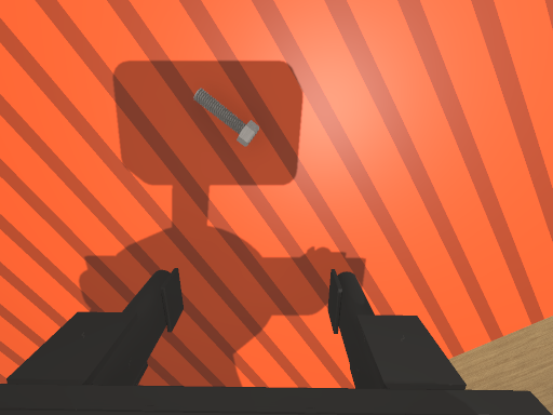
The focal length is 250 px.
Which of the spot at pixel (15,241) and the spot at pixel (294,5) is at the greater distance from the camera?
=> the spot at pixel (15,241)
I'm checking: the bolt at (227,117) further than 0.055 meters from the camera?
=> yes
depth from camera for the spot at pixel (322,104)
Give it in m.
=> roughly 0.111 meters
